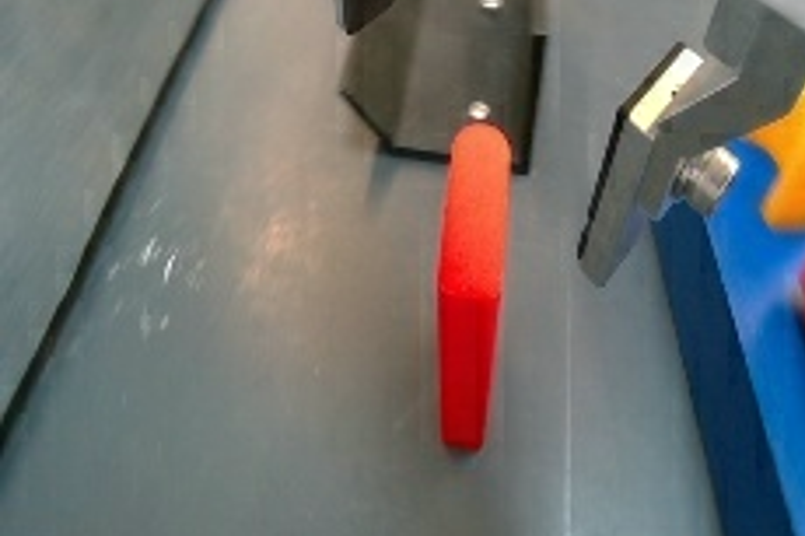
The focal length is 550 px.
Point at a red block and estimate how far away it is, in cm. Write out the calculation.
Location: (477, 201)
Edges: (437, 284), (500, 289)
Span in pixels = √((500 - 437)² + (289 - 284)²) = 63 px
True span ≈ 1.9 cm
Distance = focal length · true span / span in pixels = 550 · 1.9 / 63 = 16.6 cm
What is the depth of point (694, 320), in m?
0.25
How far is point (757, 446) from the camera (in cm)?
19.9
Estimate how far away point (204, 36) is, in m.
0.37
